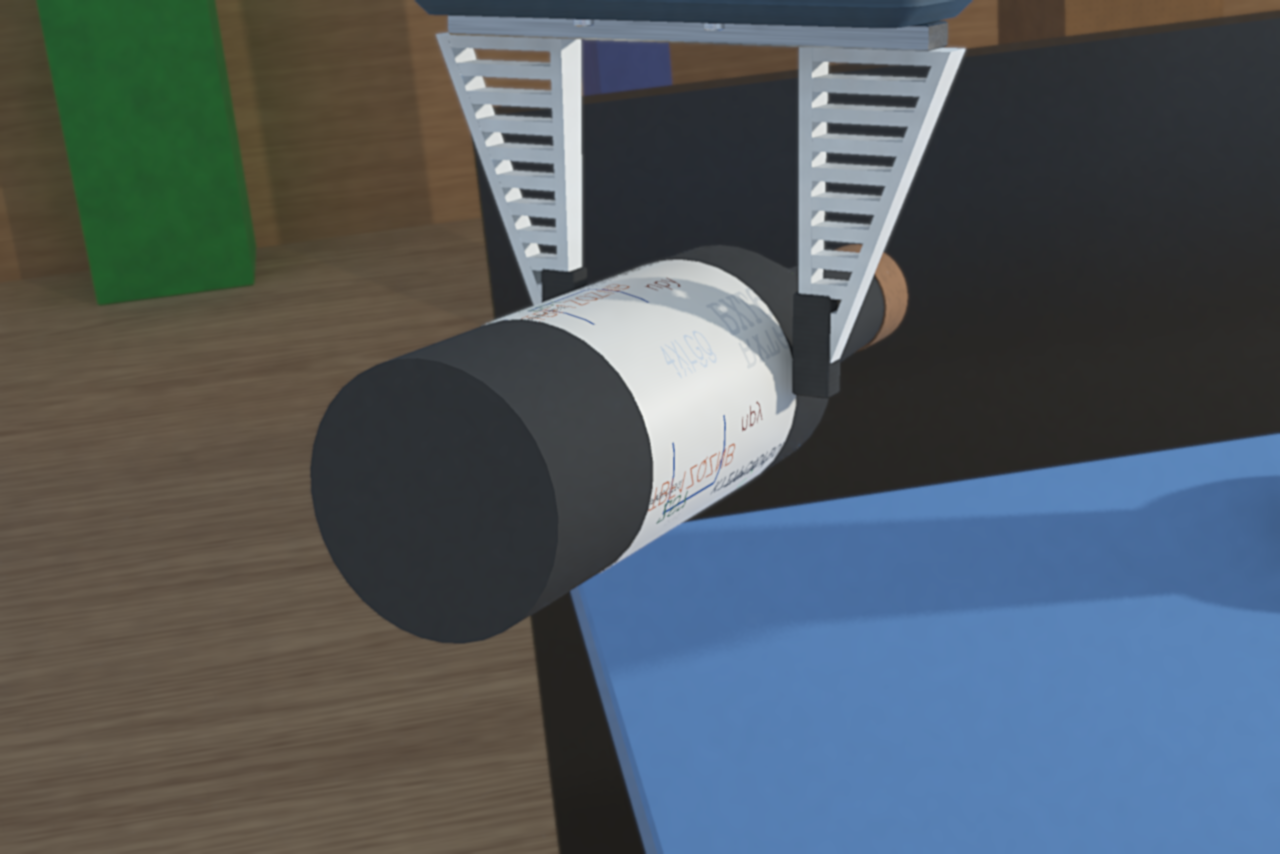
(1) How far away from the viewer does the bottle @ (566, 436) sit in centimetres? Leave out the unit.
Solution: 40.2
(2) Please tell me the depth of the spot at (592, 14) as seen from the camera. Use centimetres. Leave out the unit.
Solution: 47.0
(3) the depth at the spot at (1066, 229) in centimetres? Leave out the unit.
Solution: 118.5
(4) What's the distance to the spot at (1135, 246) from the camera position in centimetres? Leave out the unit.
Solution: 119.6
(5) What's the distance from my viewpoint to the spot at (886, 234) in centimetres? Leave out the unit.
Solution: 47.4
